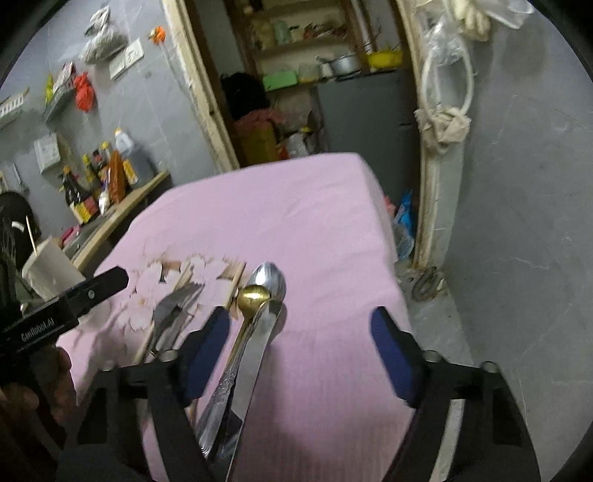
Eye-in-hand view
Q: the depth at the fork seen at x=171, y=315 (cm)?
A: 17 centimetres
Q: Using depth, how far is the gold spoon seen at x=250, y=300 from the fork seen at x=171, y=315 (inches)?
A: 3 inches
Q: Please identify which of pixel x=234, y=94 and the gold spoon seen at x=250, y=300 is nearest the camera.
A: The gold spoon seen at x=250, y=300
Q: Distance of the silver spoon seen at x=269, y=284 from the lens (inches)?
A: 7 inches
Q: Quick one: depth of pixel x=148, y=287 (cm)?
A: 23 centimetres
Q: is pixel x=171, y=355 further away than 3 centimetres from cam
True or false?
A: True
